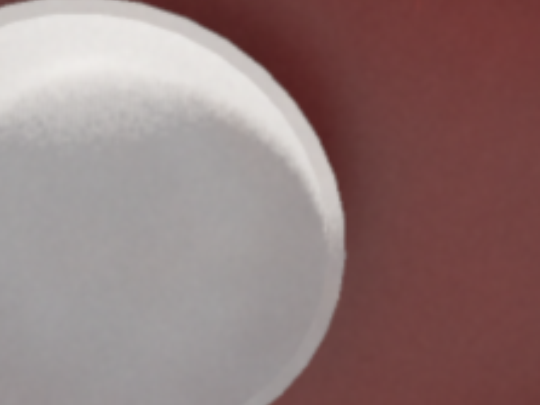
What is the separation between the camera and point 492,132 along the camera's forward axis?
0.20 metres

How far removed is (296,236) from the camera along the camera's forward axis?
206mm

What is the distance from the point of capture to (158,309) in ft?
0.73

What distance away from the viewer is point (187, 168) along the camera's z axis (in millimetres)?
210

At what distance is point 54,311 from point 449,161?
3.33 inches

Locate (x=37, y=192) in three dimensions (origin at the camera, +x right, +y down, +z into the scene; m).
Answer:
(-0.045, -0.002, 0.216)

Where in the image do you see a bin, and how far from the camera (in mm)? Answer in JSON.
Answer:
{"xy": [456, 35], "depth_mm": 198}

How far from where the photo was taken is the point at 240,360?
21.6cm

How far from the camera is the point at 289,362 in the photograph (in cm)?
20.6

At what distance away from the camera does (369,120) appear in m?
0.21

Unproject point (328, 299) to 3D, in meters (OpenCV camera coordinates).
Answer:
(0.011, 0.018, 0.201)

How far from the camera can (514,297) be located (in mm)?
216

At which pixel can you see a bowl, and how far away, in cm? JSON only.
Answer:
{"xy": [98, 224], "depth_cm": 21.7}
